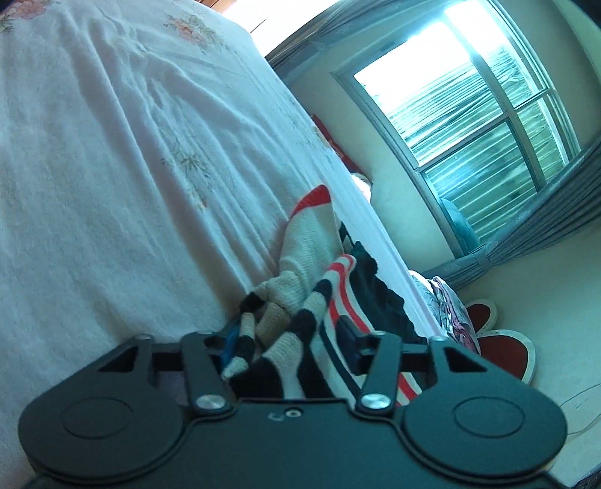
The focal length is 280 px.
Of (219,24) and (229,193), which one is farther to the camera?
(219,24)

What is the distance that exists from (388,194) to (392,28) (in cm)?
119.9

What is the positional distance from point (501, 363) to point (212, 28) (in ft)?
6.586

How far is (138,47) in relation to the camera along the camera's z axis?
16.4 centimetres

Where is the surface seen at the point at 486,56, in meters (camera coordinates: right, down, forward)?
(1.379, -1.423, 1.249)

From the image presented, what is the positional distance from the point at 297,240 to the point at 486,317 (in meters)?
2.132

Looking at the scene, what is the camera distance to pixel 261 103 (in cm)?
32.9

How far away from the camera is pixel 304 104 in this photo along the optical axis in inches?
66.70

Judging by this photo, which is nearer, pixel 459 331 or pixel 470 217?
pixel 459 331

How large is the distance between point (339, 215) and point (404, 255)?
5.865 ft

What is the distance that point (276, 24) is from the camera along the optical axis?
2501mm

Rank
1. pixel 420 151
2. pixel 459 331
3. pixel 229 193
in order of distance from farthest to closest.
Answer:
pixel 420 151, pixel 459 331, pixel 229 193

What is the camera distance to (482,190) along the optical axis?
69.06 inches

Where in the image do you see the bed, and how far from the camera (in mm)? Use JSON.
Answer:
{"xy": [94, 188], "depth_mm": 106}

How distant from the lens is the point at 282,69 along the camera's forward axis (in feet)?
4.926

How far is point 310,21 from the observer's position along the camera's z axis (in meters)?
1.399

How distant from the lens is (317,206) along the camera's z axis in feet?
0.841

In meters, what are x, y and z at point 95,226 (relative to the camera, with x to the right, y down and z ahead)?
(-0.088, -0.013, 0.101)
